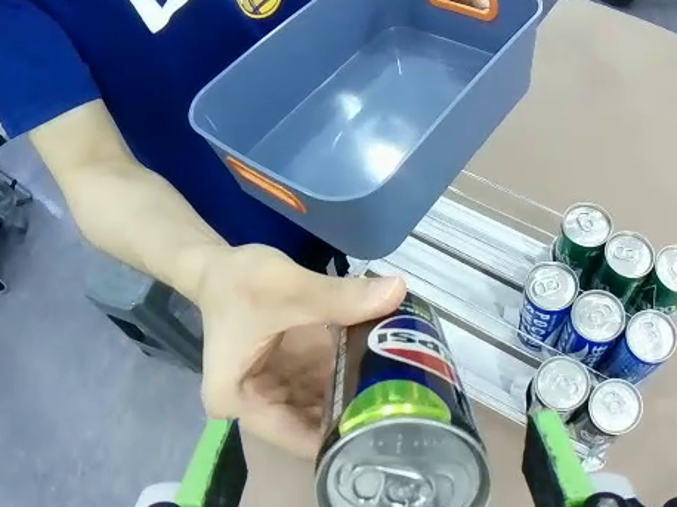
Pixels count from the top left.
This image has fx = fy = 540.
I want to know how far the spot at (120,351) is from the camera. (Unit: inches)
68.8 inches

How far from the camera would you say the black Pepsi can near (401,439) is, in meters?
0.168 meters

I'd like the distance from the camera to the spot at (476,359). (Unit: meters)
0.590 meters

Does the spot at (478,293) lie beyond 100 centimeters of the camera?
nope

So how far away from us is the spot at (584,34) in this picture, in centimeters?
79.2 centimeters

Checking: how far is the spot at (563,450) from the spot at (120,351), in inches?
72.9 inches

